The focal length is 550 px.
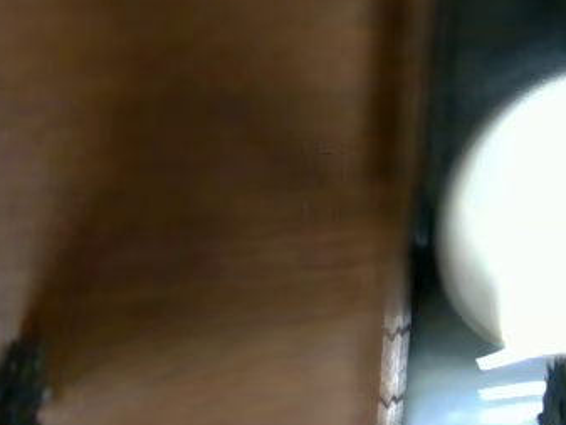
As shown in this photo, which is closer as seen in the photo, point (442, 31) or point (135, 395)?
point (442, 31)

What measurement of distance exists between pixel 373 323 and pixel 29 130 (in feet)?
0.237

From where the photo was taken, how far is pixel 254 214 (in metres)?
0.099

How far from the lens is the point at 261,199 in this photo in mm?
99

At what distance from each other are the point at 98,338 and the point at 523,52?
90 millimetres

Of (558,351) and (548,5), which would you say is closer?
(548,5)

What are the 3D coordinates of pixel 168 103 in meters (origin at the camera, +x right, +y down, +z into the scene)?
(-0.019, -0.018, 0.092)

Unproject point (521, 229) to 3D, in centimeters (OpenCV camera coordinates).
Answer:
(4.3, 0.3, 9.8)

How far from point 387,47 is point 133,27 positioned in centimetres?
4.3

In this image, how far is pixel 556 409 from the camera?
98mm

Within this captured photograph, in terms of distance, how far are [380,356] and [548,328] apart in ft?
0.110

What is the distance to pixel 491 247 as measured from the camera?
98 mm

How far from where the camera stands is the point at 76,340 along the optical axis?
0.101 metres

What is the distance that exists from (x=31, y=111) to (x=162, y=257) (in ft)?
0.107

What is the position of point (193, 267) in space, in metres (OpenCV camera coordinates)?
(-0.016, 0.010, 0.101)

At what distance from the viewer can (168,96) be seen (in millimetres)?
91

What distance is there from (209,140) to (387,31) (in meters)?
0.036

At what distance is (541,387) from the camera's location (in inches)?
4.40

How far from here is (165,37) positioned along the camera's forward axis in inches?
3.49

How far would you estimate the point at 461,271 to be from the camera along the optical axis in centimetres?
10.0
